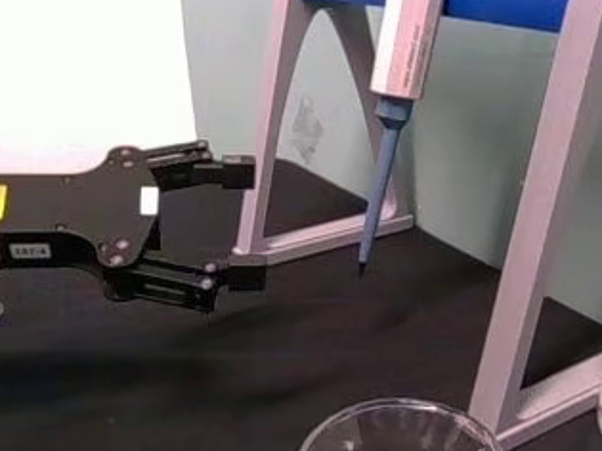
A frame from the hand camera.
Question: What is the depth value of the surface at (x=69, y=354) (inches)?
Answer: Approx. 19.5 inches.

Question: Say the depth of the surface at (x=541, y=132). (in inches)
Answer: Approx. 13.6 inches.

Question: how far is the surface at (x=16, y=320) from the surface at (x=541, y=132) in real life
(in inches)
Answer: Approx. 15.2 inches.

